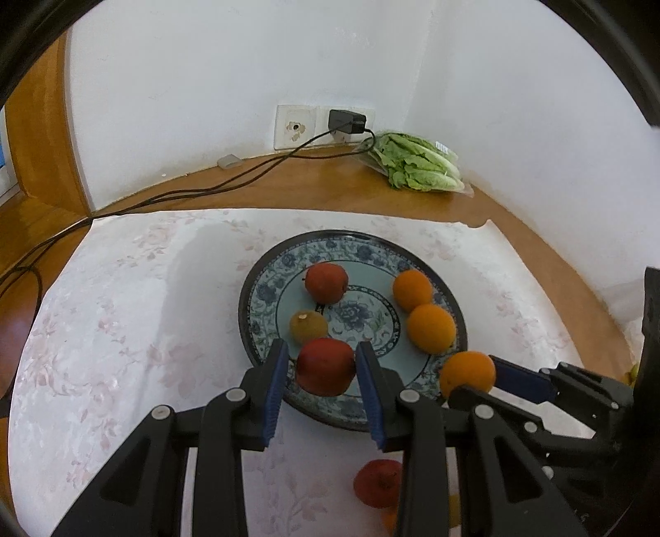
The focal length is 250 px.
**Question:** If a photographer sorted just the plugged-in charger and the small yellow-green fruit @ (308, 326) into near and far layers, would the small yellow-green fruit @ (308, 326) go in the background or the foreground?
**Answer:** the foreground

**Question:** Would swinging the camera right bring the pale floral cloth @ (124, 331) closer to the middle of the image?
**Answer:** no

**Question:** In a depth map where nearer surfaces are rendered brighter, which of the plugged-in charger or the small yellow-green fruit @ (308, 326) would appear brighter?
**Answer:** the small yellow-green fruit

